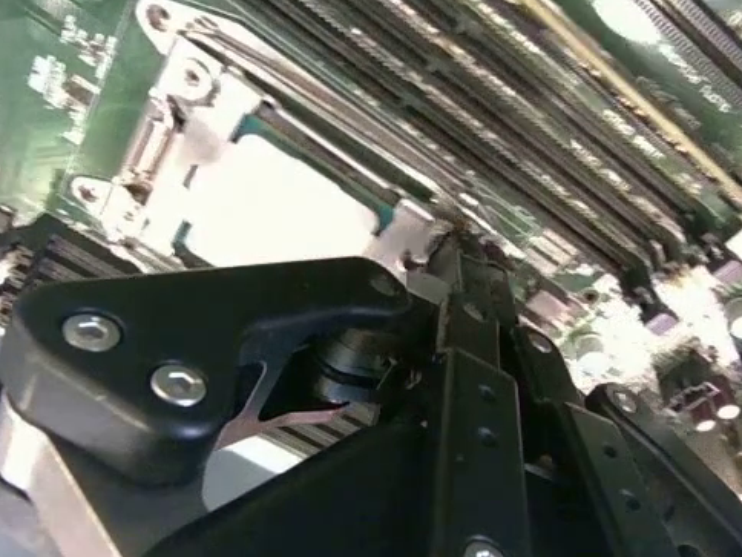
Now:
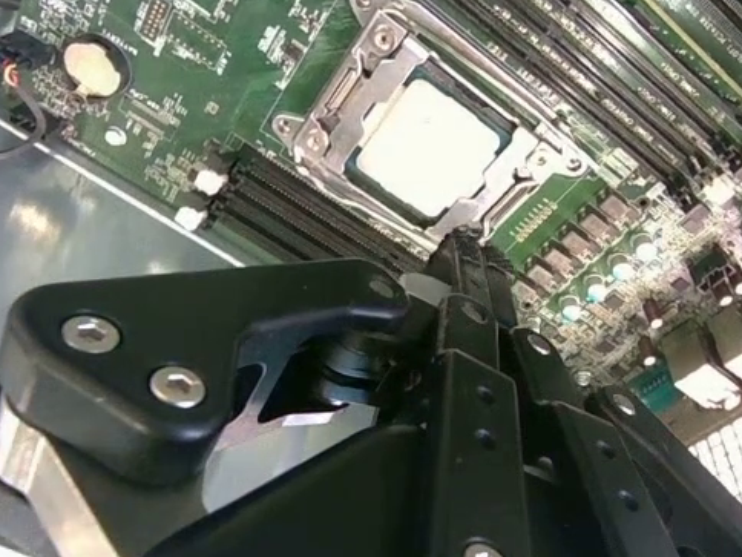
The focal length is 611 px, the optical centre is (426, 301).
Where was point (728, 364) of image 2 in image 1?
hidden
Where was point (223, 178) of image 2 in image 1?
[4, 264]
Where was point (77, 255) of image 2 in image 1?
out of view
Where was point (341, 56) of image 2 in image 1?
[142, 99]
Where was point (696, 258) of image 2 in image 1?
[666, 366]
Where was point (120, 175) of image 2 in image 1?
out of view
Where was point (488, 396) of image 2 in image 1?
on the gripper
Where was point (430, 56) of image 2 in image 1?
[263, 100]
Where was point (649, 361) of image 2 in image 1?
hidden
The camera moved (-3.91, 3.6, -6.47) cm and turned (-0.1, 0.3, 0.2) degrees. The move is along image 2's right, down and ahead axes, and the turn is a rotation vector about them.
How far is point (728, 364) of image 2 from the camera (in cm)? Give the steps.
Match in image 1: hidden, so can't triangulate
Estimated depth ≈ 24.3 cm
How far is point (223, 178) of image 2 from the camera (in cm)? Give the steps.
Match in image 1: (4, 264)
Lens distortion: small
Corrected for the turn = (4, 264) rotated by (0.1, -0.3, -0.2) degrees = (-1, 264)
Parallax in x = -1 − 223 = -224 px
Pixels from centre = -1 − 426 = -427 px
Depth = (focal length × move right − pixels from centre × move ahead) / parallax = (611 × (-3.91) − (-427) × (-6.47)) / (-224) = (-2389.01 − 2762.69) / (-224) = -5151.7 / (-224) = 23.0 cm
